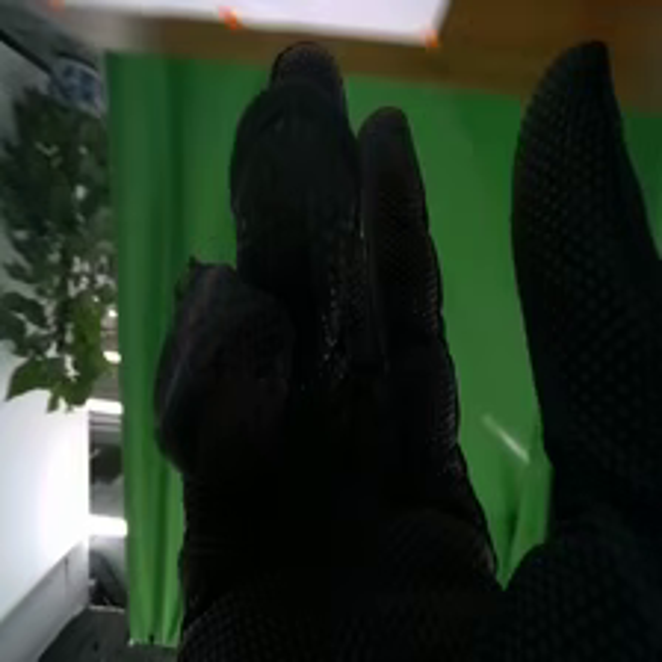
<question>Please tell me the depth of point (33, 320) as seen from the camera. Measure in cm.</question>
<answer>approximately 230.1cm</answer>
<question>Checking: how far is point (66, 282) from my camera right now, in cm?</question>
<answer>approximately 231.6cm</answer>
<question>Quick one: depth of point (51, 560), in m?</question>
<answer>approximately 2.676m</answer>
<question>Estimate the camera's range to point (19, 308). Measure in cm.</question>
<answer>approximately 228.2cm</answer>
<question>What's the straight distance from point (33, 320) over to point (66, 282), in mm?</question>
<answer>approximately 262mm</answer>
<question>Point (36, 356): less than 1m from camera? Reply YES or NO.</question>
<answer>NO</answer>
